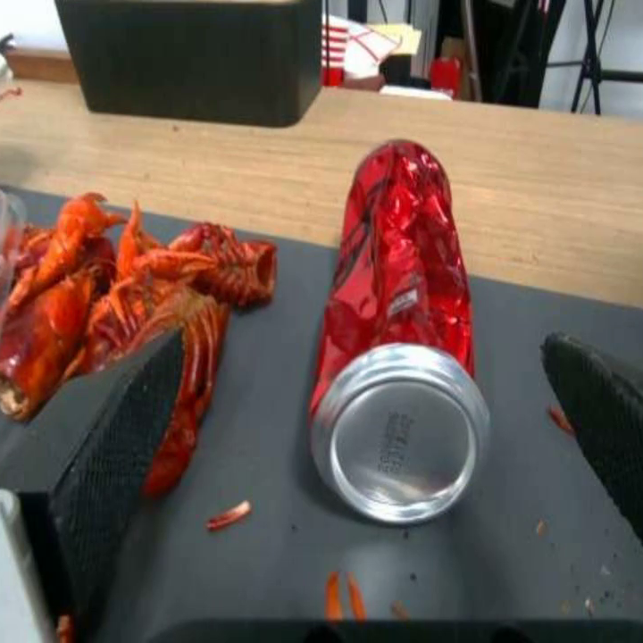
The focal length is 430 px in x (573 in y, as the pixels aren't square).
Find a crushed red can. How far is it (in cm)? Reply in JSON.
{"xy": [396, 407], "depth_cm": 12.1}
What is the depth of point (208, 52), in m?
0.37
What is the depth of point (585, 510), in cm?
15.2
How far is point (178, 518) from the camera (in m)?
0.16
